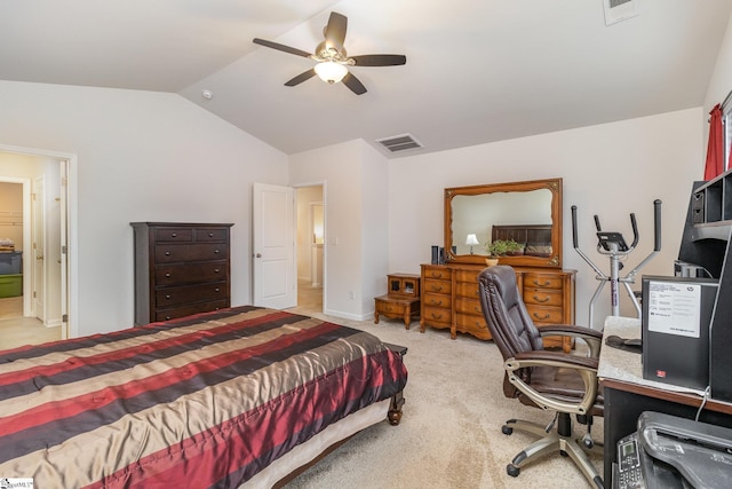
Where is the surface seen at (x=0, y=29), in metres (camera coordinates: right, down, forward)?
(-2.60, -1.53, 2.43)

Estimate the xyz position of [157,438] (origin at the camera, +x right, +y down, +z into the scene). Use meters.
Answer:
(-0.70, 0.65, 1.15)

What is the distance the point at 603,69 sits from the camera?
2.94 m

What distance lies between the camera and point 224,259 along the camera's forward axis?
4363mm

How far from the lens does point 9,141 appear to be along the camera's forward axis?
3.33m

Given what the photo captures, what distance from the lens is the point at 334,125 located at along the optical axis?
458cm

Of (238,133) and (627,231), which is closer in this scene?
(627,231)

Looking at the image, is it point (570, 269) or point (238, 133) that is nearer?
point (570, 269)

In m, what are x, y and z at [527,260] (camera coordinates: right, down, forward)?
(1.94, 0.19, 4.11)

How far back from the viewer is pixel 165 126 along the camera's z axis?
435cm

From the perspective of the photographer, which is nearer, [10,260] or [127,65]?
[127,65]

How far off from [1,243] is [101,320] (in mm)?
5269

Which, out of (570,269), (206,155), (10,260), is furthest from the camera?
(10,260)

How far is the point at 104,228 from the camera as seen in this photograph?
3932mm

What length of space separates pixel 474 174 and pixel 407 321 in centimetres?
218

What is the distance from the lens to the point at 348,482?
5.76ft

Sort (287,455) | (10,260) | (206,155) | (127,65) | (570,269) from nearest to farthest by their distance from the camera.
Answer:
(287,455), (127,65), (570,269), (206,155), (10,260)

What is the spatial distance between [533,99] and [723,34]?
133cm

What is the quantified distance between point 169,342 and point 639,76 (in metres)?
4.15

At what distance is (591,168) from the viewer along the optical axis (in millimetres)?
3846

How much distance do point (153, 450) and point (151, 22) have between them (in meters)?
3.00

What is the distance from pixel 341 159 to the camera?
16.7 ft

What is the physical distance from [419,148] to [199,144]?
3055mm
